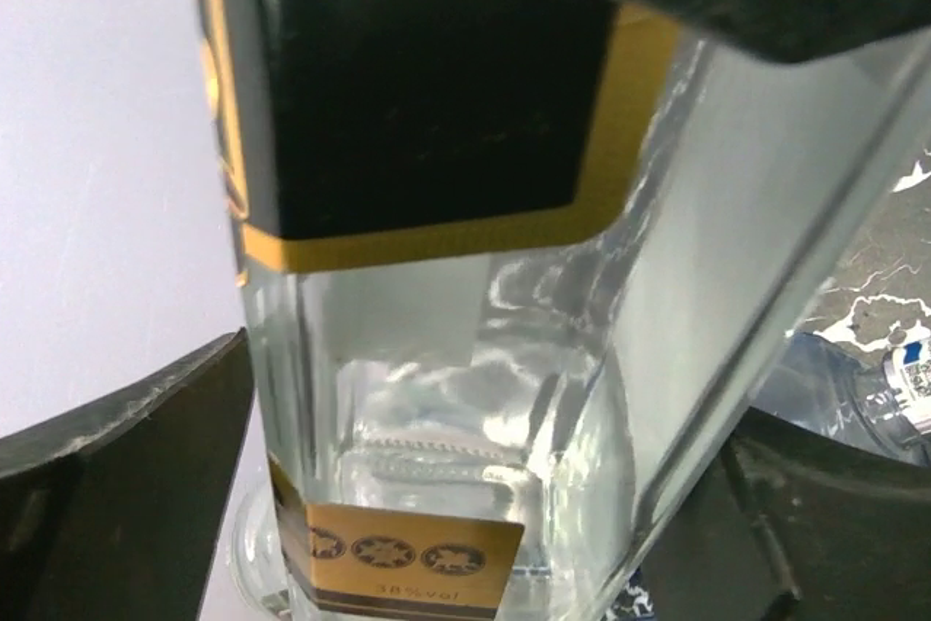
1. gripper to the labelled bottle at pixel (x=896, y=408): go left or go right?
right
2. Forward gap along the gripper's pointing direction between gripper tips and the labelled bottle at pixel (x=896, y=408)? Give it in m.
0.017
